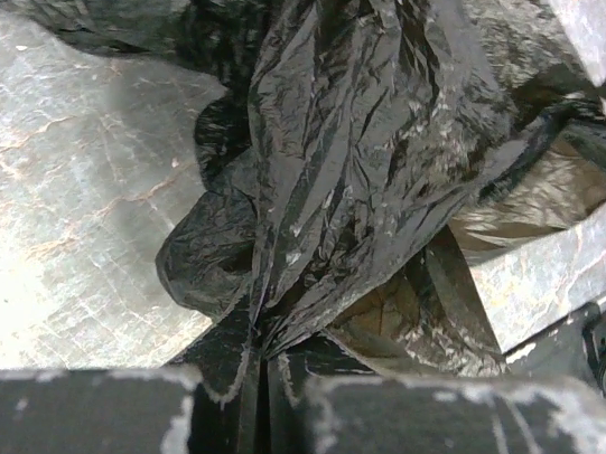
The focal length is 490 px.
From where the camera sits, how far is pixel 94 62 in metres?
0.25

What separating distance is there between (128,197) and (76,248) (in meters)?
0.04

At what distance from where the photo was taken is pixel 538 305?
0.39m

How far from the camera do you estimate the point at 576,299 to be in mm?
412

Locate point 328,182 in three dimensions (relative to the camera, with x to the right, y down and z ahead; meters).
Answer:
(0.007, -0.012, 0.131)

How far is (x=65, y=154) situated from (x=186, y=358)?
20.0cm

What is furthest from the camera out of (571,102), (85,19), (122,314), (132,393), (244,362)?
(122,314)

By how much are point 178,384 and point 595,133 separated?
0.732ft

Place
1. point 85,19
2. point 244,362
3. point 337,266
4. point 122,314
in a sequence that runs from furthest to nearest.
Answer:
point 122,314 → point 85,19 → point 337,266 → point 244,362

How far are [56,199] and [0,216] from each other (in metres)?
0.03

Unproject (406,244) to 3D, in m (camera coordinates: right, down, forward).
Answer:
(0.028, 0.005, 0.136)

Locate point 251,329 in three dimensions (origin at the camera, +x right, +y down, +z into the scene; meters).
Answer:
(-0.011, 0.021, 0.097)

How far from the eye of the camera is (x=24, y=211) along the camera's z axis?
0.24 metres

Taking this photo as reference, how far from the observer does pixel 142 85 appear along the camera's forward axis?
25.9 centimetres

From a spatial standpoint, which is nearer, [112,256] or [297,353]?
[297,353]

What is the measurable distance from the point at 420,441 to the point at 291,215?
9.7 centimetres

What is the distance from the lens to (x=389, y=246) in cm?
13.3

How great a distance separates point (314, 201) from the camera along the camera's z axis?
0.13 metres

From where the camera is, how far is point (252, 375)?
0.255ft

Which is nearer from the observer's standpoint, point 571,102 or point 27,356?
point 571,102

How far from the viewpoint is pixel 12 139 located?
23.3 cm

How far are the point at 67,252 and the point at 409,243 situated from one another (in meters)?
0.19

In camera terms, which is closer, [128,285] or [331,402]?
[331,402]
